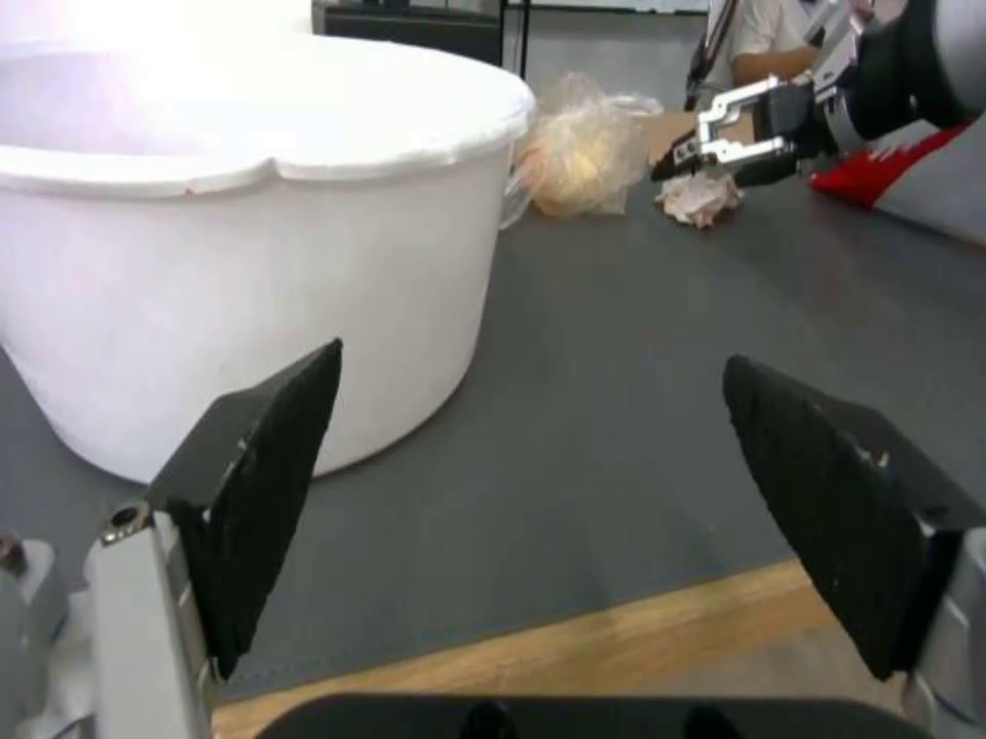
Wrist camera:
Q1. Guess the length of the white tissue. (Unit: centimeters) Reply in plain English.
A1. About 6.5 centimeters.

